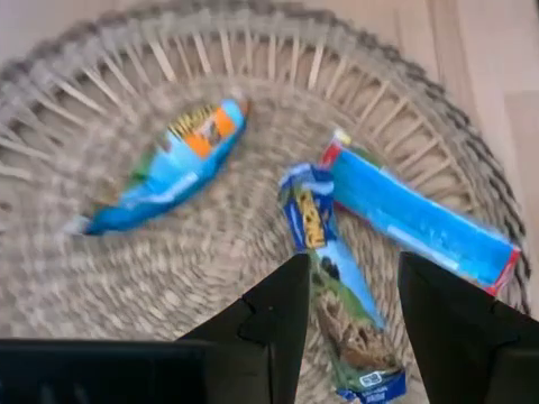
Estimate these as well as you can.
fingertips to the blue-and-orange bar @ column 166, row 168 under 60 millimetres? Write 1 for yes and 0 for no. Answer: 0
